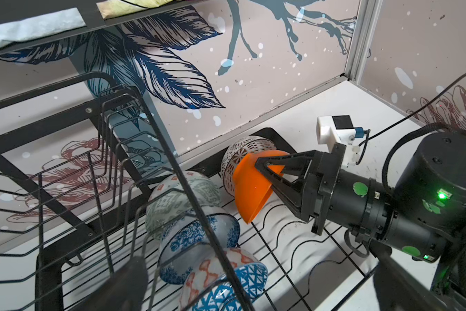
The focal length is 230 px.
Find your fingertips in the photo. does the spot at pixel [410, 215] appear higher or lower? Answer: higher
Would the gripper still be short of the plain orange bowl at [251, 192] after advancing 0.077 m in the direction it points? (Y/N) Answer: Y
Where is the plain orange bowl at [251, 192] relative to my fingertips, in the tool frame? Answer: left 0.006 m, down 0.122 m and forward 0.188 m
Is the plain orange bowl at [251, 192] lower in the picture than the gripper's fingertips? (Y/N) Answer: N
